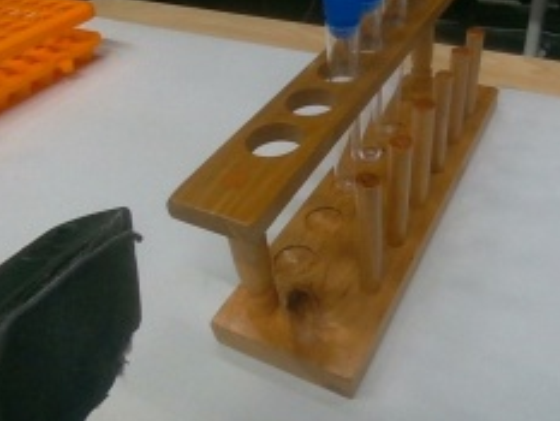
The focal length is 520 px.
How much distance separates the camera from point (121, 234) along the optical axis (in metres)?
0.084

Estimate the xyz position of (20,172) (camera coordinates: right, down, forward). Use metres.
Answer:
(-0.171, -0.026, 0.367)

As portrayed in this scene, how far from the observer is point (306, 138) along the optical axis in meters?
0.200

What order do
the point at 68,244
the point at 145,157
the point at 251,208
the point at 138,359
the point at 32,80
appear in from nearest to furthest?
1. the point at 68,244
2. the point at 251,208
3. the point at 138,359
4. the point at 145,157
5. the point at 32,80

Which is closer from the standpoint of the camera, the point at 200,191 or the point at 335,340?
the point at 200,191

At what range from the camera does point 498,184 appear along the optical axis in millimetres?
289

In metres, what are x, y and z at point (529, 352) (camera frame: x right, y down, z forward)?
(0.104, 0.059, 0.208)

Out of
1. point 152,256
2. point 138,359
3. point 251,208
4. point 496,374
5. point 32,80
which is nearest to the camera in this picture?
point 251,208

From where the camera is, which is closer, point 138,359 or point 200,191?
point 200,191

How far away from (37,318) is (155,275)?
0.700 feet

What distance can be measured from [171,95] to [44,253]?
36.5 centimetres

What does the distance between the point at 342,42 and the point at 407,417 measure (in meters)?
0.153

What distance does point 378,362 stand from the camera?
21.7 centimetres

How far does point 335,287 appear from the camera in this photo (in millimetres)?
232

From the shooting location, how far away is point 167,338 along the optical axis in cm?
24.4

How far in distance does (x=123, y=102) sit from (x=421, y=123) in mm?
273

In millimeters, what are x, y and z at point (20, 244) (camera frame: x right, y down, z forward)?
(-144, 19, 311)

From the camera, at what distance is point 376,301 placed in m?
0.222

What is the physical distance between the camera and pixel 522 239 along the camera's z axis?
254 millimetres

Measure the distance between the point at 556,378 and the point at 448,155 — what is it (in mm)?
136

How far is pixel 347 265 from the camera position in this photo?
0.789 ft

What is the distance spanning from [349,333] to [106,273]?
14.9 cm

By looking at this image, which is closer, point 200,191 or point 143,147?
point 200,191
